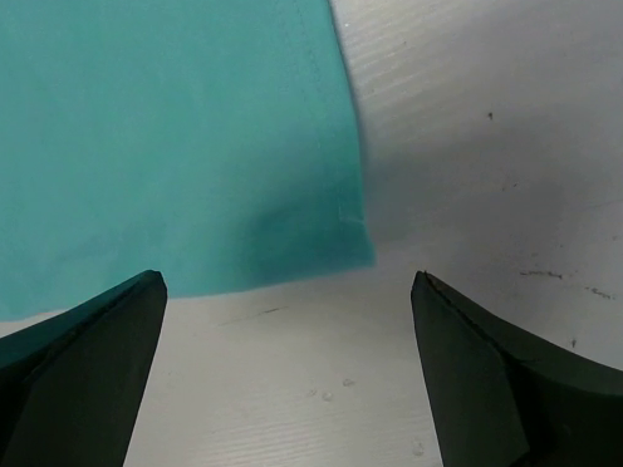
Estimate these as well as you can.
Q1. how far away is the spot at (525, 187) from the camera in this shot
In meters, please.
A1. about 0.172 m

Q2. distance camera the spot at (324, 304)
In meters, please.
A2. about 0.214 m

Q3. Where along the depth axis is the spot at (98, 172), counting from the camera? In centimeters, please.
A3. about 20.5 cm

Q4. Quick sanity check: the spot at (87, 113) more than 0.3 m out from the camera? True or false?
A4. false

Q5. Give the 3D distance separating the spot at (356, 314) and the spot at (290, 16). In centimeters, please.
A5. about 12.2 cm

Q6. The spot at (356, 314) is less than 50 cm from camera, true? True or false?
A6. true

